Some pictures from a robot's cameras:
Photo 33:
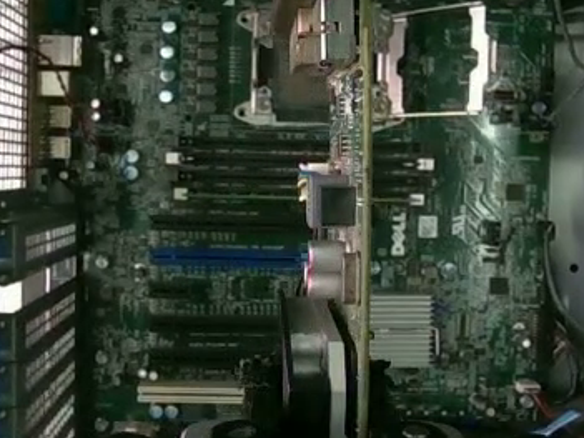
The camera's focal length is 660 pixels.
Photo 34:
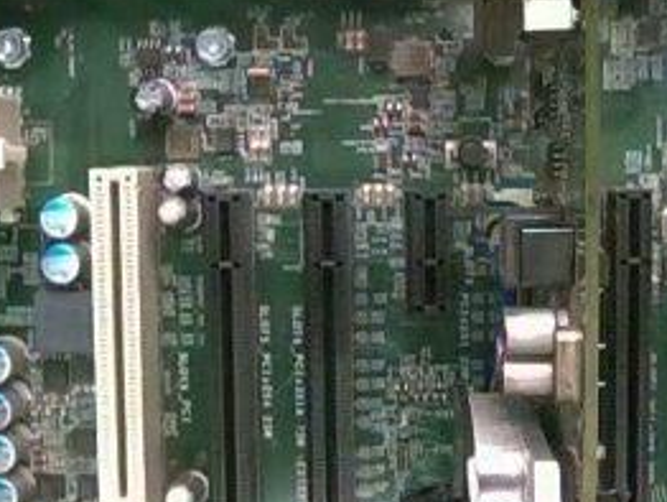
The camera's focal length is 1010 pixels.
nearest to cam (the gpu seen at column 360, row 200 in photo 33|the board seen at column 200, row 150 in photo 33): the gpu
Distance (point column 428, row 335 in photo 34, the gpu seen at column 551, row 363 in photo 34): 71 mm
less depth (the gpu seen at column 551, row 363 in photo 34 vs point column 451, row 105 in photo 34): the gpu seen at column 551, row 363 in photo 34
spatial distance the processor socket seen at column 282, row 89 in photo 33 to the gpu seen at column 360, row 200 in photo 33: 267 mm
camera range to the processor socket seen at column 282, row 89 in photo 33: 392 mm
